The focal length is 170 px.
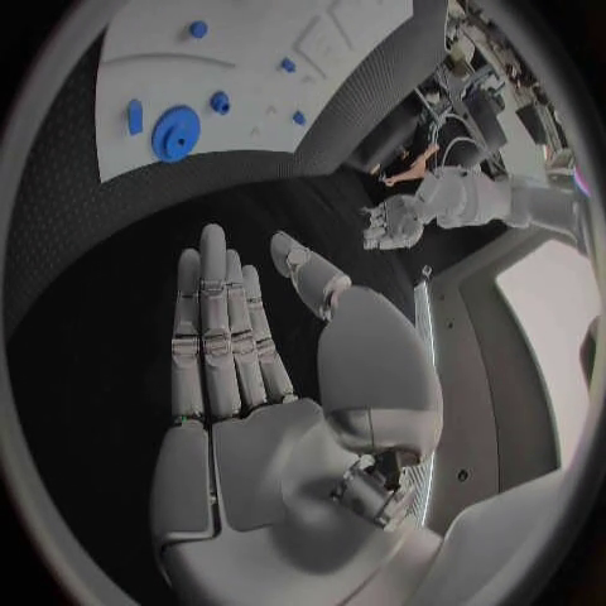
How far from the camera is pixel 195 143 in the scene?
15.2 cm

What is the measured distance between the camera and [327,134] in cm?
38.9

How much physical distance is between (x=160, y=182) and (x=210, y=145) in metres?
0.08

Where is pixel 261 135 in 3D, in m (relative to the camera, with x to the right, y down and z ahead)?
(-0.065, -0.241, 0.248)

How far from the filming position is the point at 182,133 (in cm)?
12.5

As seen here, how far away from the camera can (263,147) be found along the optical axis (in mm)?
278

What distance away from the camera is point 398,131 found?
36.98 inches

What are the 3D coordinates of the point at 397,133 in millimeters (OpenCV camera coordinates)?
(773, -1060, 948)

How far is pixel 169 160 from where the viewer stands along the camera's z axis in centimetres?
14.2

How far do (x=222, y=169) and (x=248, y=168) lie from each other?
6.9 centimetres

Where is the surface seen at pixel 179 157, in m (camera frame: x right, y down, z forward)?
(-0.142, -0.141, 0.148)

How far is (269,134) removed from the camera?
0.26 meters

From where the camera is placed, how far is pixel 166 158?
137 mm

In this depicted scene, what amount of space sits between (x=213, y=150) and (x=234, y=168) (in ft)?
0.25

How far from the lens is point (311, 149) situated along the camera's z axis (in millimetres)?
414

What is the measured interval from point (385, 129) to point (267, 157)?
1266mm

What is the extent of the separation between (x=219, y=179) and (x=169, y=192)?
101 mm

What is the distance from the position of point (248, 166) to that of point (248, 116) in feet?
0.38
